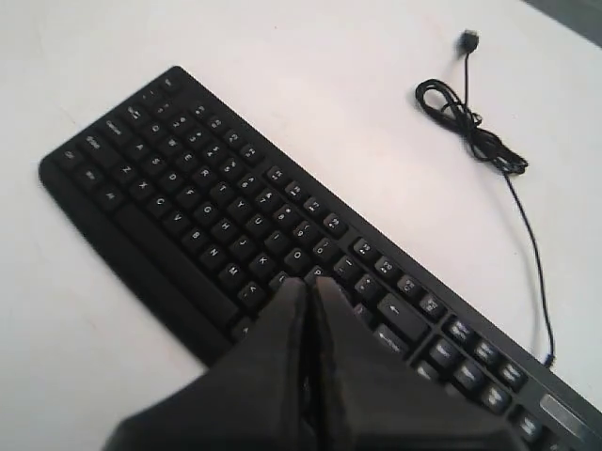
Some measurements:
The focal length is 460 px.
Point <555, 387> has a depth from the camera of 0.288 m.
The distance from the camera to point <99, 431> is 0.285 m.
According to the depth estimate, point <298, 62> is 0.427 m from the camera.
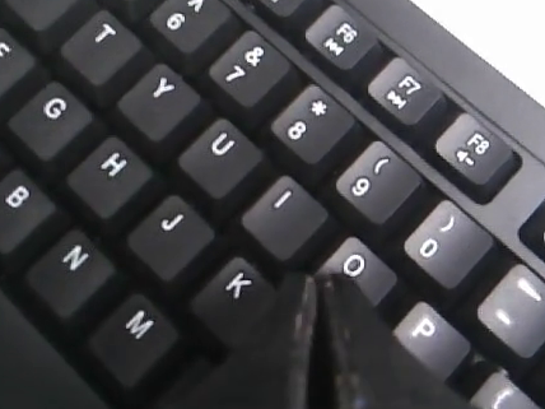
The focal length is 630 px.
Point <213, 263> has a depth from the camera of 0.132 m.
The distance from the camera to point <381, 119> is 0.136 m.
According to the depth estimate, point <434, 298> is 0.127 m from the camera.
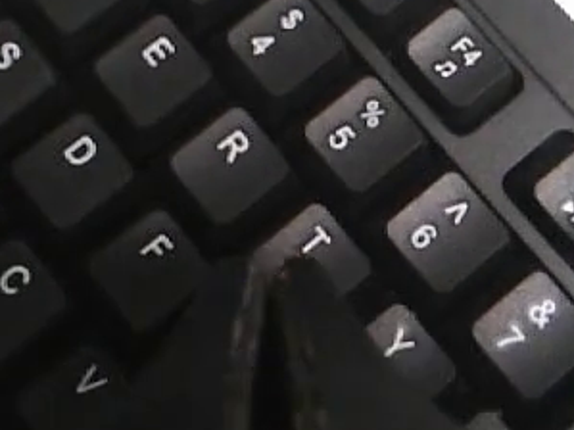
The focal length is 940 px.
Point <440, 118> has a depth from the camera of 0.148 m.
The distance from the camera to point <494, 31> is 0.150 m.
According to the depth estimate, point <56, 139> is 0.144 m from the camera.
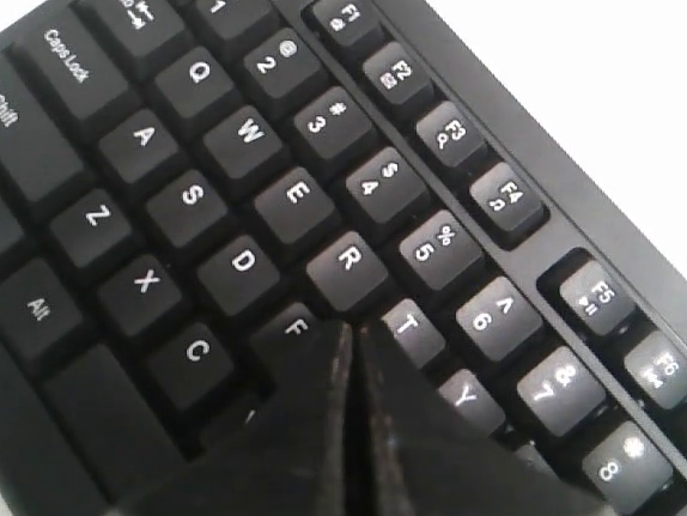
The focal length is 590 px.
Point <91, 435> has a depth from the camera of 0.127 m.
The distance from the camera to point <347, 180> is 0.133 m.
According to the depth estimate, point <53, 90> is 0.138 m from the camera.
